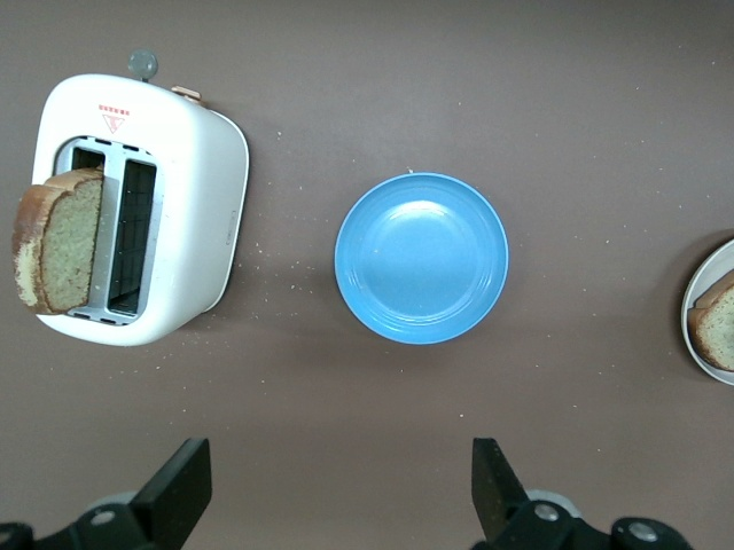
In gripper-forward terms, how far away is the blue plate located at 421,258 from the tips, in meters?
~0.367 m.
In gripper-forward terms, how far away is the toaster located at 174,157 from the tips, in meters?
~0.199 m.
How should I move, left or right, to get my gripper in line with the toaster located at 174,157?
Left.
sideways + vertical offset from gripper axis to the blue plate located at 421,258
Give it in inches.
Right 2.7 in / up 2.2 in.
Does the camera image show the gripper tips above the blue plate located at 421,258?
No.
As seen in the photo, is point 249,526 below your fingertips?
Yes.
